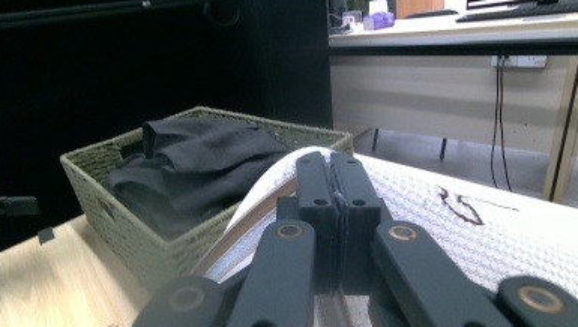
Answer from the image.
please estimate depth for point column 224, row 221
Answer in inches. 11.7 inches
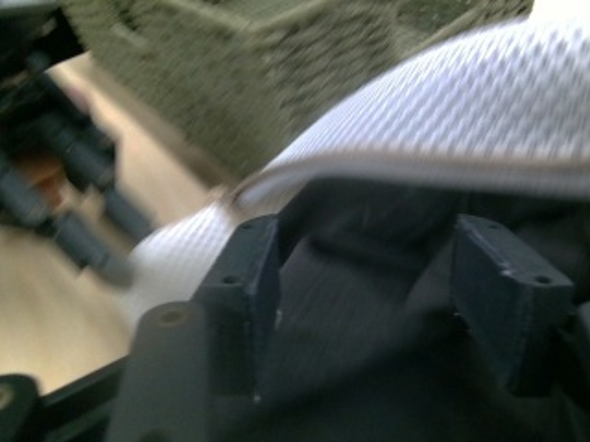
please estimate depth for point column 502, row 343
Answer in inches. 2.8 inches
